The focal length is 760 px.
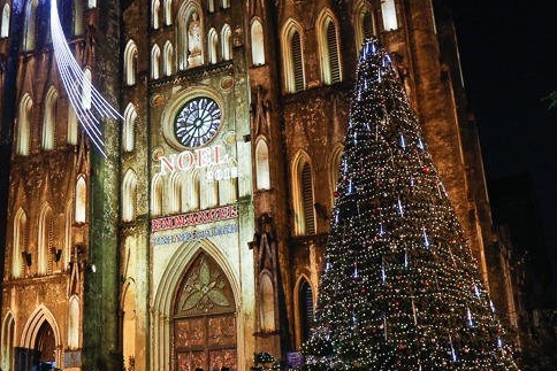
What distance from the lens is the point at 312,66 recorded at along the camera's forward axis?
26343 millimetres

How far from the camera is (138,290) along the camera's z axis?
2644 cm

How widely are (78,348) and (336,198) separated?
39.6 feet

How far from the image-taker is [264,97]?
83.4 feet

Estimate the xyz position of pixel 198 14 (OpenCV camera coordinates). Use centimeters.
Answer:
(-306, -657, 2879)

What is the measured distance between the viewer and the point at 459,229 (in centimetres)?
1694

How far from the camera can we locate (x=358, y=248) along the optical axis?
1594cm

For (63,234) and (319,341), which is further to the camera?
(63,234)

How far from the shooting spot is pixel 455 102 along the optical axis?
24.7 m

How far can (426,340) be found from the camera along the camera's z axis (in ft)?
47.0

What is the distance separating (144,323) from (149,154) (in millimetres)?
6109

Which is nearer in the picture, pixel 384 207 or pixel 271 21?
pixel 384 207

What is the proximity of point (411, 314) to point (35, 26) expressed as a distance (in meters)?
22.4

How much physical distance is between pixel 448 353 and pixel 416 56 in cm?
1297

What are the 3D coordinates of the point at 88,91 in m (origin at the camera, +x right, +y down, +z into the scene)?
(-7.20, -3.57, 28.16)

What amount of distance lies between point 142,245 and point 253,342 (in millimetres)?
5660

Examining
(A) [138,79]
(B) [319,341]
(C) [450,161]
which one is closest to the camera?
(B) [319,341]

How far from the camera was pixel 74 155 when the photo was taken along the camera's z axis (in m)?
28.0

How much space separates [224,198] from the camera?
26139 mm

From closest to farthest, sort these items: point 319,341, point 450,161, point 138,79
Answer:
point 319,341 < point 450,161 < point 138,79

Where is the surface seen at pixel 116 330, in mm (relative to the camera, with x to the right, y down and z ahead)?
(-5635, 5049, 26330)

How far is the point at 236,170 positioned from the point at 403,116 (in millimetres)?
9988
